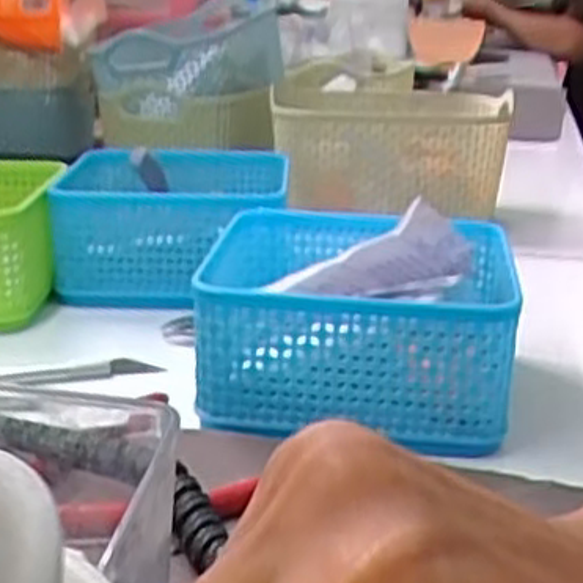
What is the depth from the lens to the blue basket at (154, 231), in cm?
61.5
